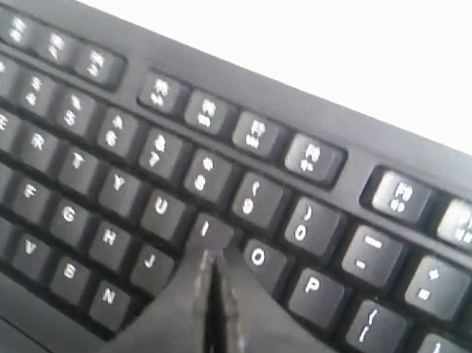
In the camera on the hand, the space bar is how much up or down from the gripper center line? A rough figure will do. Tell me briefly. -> Approximately 4 centimeters down.
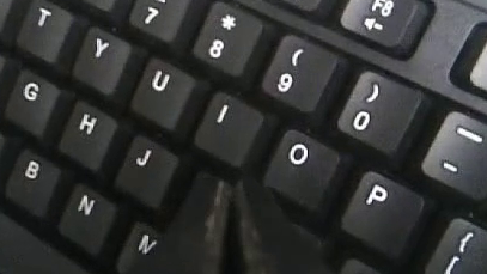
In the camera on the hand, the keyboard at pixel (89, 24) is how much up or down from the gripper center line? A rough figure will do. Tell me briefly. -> Approximately 3 centimeters up.
